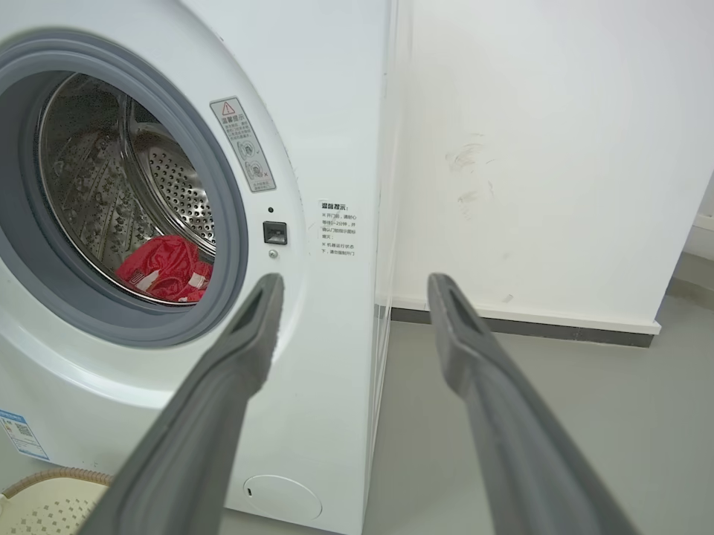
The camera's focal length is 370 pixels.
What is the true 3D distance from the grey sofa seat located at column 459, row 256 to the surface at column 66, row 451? can't see any grey sofa seat
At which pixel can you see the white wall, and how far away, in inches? column 583, row 149, 31.3 in
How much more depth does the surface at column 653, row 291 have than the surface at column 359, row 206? 23.2 in
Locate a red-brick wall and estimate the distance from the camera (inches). not in view
